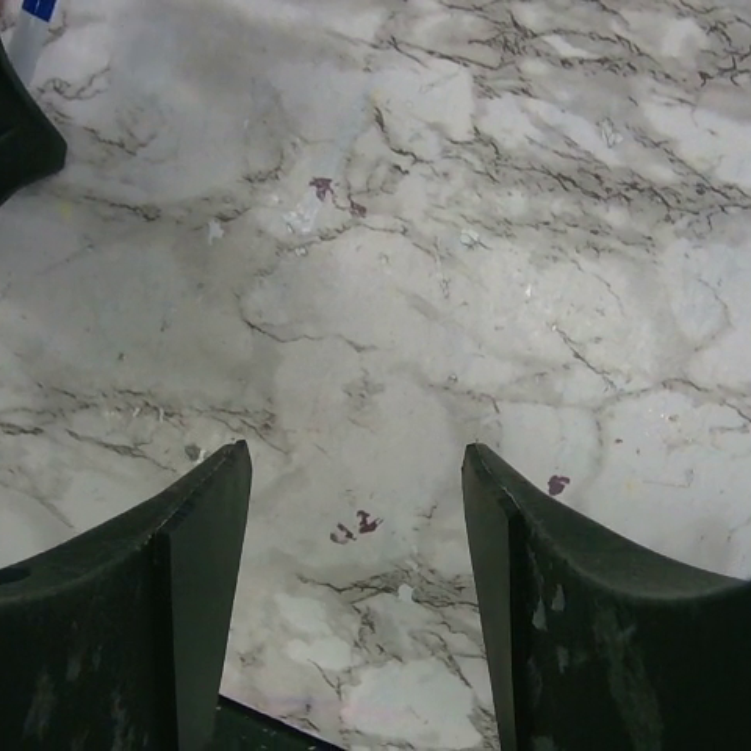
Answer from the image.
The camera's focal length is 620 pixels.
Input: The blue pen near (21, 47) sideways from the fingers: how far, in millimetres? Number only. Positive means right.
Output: -136
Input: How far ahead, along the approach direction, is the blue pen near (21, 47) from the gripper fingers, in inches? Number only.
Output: 7.0
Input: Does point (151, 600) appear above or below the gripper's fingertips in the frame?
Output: below
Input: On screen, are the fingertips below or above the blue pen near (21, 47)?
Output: below
